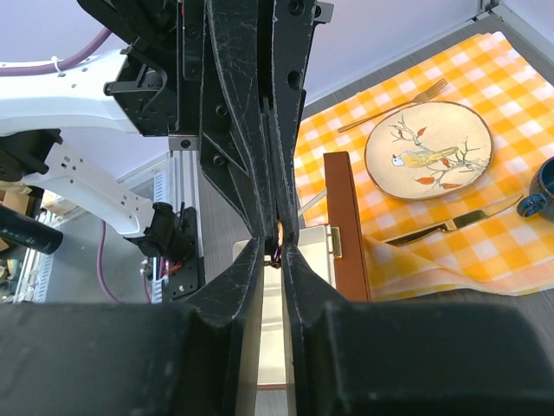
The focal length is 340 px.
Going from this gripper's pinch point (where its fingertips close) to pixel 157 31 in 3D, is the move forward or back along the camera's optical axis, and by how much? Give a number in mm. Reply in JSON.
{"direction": "forward", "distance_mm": 80}

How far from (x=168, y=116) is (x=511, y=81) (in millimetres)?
587

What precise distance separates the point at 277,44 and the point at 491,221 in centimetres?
45.8

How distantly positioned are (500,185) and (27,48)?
32.92 inches

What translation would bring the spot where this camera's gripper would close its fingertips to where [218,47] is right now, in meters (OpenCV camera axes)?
(-0.024, -0.090, 0.002)

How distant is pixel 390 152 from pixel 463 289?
25.7 cm

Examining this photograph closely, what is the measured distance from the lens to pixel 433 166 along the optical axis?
55.5cm

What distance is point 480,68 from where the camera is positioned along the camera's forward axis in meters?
0.613

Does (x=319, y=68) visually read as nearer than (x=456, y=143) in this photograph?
No

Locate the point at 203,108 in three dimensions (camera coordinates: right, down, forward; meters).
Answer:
(-0.040, -0.053, 0.182)

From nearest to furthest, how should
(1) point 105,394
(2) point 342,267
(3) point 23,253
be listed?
(1) point 105,394 < (2) point 342,267 < (3) point 23,253

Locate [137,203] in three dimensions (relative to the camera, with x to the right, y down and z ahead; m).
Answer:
(-0.236, -0.007, 0.565)

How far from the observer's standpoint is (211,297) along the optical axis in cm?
8.4

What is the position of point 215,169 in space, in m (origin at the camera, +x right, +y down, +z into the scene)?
(-0.036, -0.022, 0.198)

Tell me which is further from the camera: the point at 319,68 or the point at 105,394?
the point at 319,68

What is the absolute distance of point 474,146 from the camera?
536 millimetres

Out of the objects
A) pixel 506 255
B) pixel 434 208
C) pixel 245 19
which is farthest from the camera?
pixel 434 208

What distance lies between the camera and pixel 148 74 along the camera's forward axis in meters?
0.278

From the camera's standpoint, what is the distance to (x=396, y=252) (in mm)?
478

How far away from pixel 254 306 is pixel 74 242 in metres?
0.958

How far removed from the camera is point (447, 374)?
3.0 cm

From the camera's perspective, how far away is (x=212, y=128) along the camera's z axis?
0.188 metres

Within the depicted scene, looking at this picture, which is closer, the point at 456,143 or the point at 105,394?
the point at 105,394

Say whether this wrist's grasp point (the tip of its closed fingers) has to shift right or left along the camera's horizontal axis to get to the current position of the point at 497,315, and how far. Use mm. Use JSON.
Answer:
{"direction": "right", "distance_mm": 25}

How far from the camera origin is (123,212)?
21.12 inches

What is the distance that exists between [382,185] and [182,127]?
43.7 centimetres

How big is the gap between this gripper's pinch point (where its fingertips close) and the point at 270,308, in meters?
0.438
